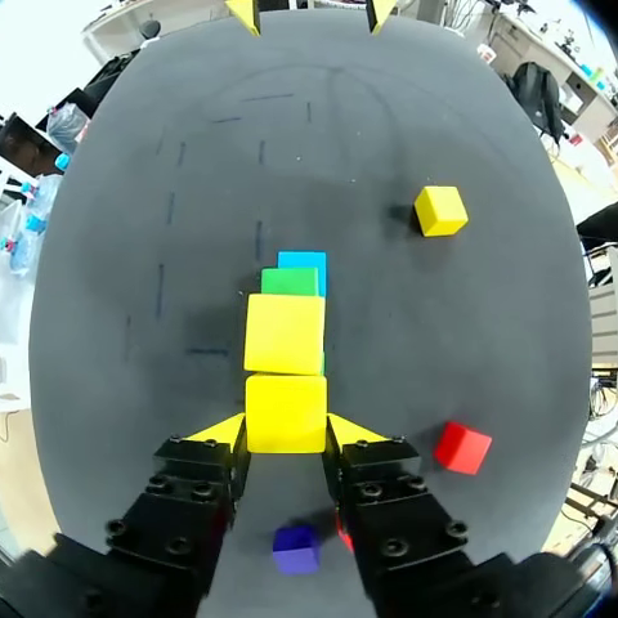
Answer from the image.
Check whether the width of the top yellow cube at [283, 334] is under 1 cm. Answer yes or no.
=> No
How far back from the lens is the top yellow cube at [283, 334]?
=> 105 mm
